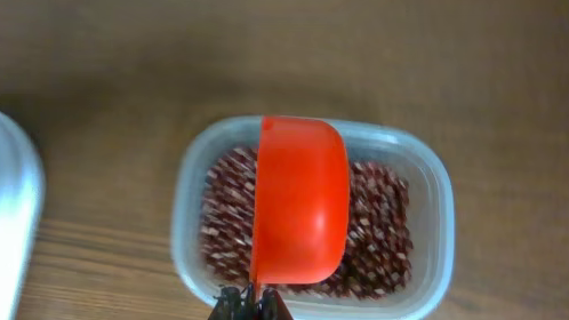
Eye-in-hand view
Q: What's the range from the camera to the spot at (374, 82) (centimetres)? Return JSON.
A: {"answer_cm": 31.6}
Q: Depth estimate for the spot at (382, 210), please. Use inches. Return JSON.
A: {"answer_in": 9.8}
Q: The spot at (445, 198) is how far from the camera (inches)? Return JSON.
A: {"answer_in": 8.7}
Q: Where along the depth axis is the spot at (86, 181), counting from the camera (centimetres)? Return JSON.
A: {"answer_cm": 29.0}
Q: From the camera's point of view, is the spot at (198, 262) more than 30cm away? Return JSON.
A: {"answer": false}
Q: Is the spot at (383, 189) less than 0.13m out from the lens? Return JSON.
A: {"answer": false}
